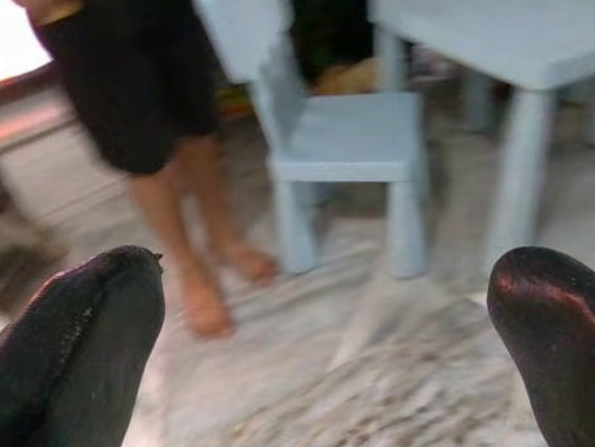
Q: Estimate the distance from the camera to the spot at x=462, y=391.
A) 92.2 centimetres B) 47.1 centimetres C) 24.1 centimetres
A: A
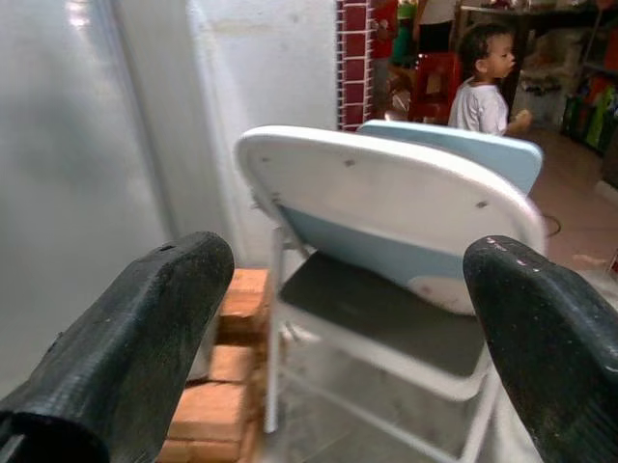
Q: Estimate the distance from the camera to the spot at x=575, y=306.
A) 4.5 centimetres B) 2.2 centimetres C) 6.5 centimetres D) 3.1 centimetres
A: C
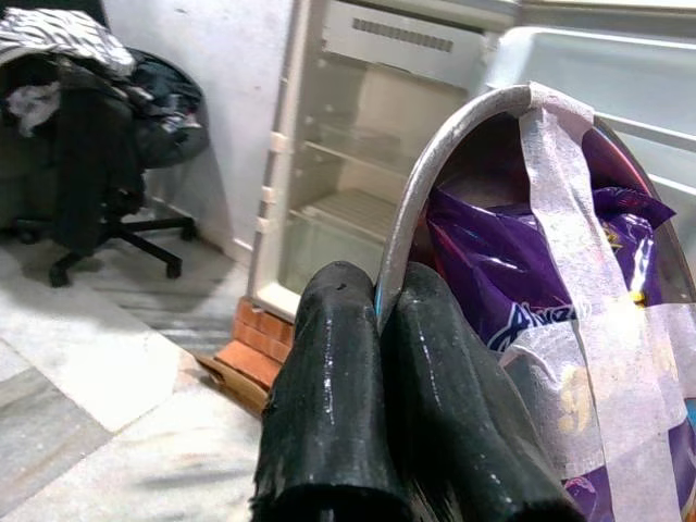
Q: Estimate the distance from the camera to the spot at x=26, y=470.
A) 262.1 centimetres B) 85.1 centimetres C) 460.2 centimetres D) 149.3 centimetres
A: B
